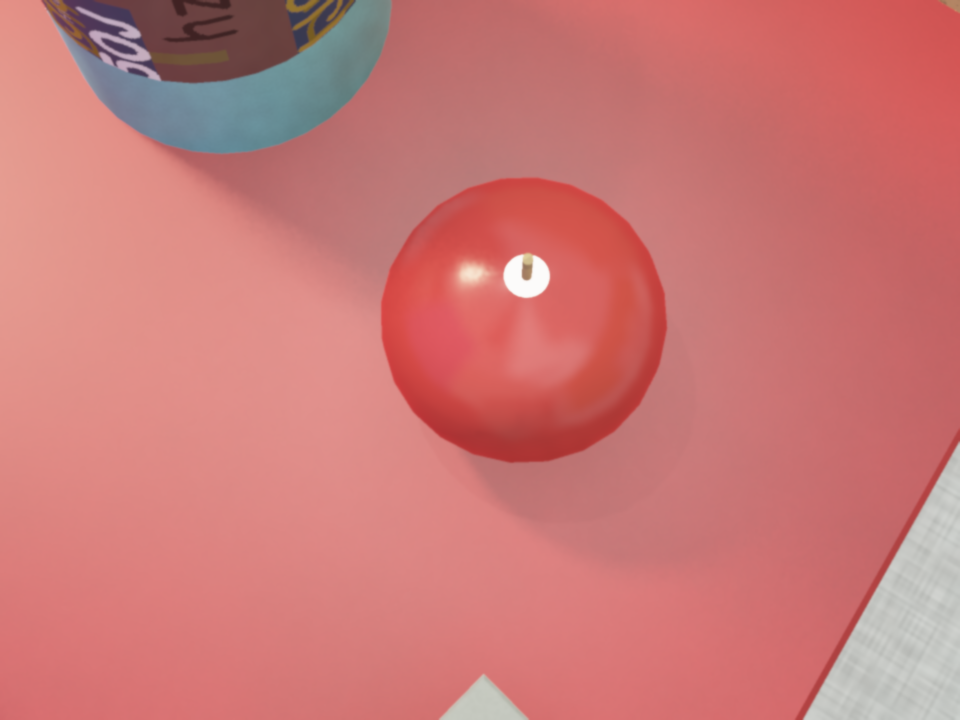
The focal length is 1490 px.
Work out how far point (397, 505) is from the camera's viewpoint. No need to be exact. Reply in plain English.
Looks like 0.37 meters.
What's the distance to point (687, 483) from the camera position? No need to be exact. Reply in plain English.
Estimated at 0.37 meters.
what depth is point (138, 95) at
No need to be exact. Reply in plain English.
Roughly 0.37 meters from the viewpoint.
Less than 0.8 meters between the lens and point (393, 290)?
yes
